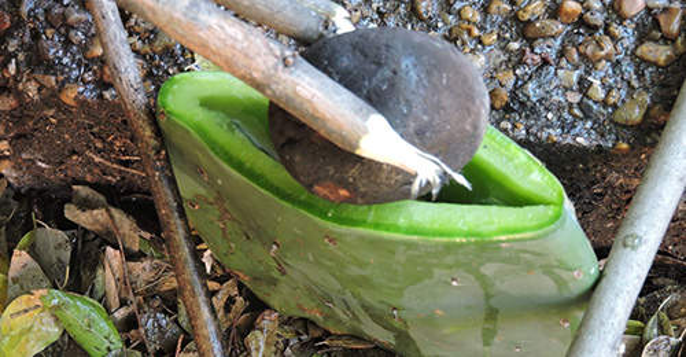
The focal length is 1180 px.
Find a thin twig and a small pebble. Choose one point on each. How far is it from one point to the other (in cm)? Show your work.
Thin twig: at (113, 165), depth ≈ 36.3 cm
Small pebble: at (543, 29), depth ≈ 33.8 cm
Gap in the image plane ≈ 13.4 cm
Depth gap = 36.3 - 33.8 = 2.5 cm
Straight-line distance = √(gap in the image plane² + depth gap²) = √(13.4² + 2.5²) = 13.6 cm
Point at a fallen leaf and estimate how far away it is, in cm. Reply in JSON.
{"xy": [103, 219], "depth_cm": 37.6}
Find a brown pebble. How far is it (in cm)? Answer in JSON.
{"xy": [656, 54], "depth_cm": 33.3}
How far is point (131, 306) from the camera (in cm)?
36.9
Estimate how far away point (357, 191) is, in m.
0.27
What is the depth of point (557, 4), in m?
0.34
